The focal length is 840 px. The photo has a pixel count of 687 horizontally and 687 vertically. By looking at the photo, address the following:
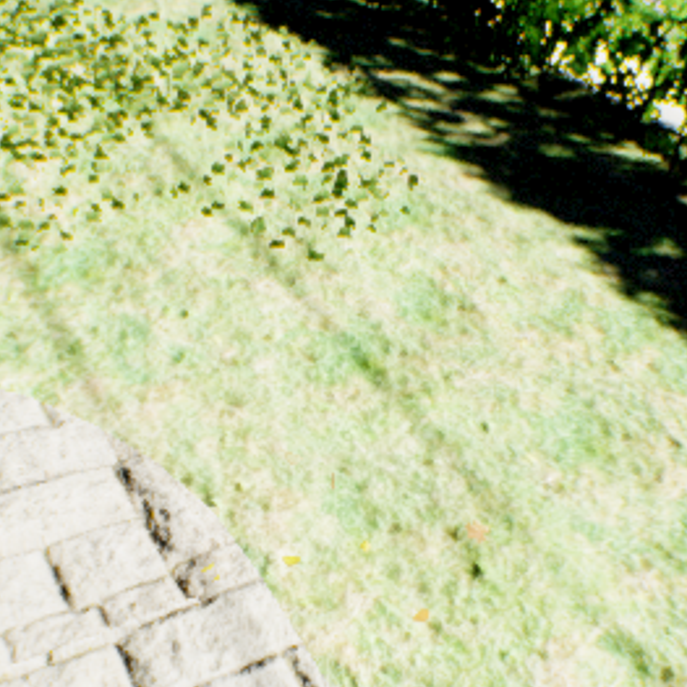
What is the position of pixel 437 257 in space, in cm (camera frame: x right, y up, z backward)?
(68, 57, -619)

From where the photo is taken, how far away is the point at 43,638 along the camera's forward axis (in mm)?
3282

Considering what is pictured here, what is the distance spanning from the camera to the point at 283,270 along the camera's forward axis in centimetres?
582

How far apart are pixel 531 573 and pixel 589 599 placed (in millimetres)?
285

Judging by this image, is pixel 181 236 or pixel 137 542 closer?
pixel 137 542

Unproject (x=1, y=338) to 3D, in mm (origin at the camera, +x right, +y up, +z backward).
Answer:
(-1973, -2, -4892)

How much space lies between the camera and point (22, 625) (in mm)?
3322

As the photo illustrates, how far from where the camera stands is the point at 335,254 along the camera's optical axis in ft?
19.9

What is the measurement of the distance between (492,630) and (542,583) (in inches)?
15.6

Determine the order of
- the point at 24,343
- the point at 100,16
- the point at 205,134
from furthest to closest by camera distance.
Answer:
the point at 100,16, the point at 205,134, the point at 24,343

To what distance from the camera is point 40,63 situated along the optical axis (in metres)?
8.36

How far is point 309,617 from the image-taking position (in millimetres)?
3504

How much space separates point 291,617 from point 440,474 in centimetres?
122

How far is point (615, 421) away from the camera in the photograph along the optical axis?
4849 millimetres

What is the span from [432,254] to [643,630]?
3.30 meters

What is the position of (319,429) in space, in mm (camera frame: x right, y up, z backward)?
(-127, -493, -4527)

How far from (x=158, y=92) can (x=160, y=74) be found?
1.81 ft

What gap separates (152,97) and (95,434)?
14.4 ft

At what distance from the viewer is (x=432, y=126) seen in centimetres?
816

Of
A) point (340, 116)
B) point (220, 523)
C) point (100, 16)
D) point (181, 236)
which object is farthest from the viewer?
point (100, 16)

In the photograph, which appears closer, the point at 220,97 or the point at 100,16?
the point at 220,97

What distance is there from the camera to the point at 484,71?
957 centimetres

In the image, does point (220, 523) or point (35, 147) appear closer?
point (220, 523)
